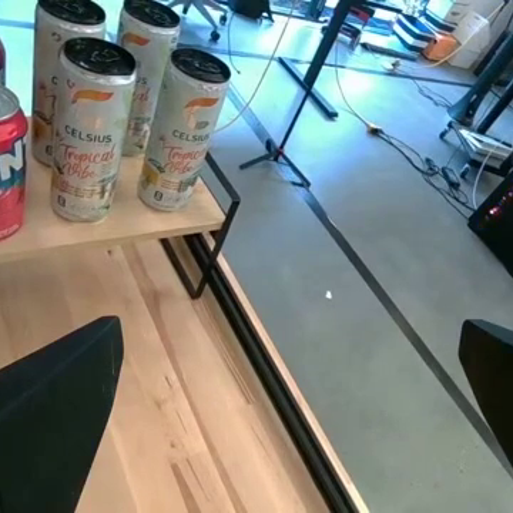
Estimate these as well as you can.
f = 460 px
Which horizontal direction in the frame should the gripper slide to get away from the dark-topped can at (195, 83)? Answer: Right
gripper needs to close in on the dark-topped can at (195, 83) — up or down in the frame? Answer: Up
